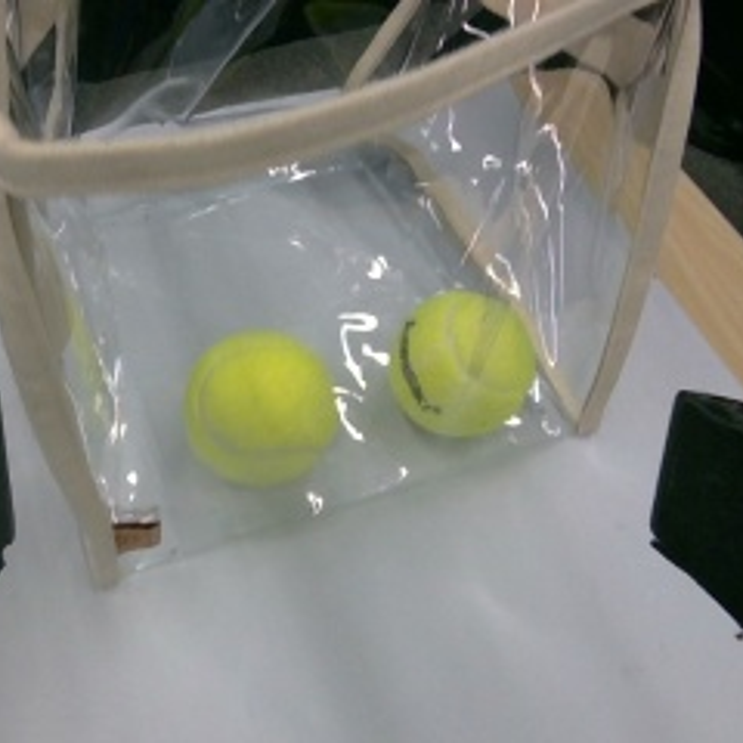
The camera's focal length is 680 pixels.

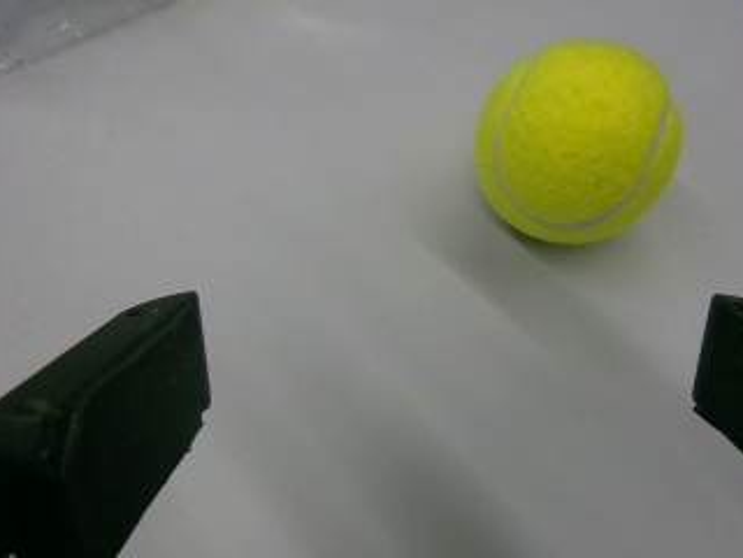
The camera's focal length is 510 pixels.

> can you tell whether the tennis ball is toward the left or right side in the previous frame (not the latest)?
Left.
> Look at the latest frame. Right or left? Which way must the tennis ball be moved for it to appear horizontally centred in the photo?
Left.
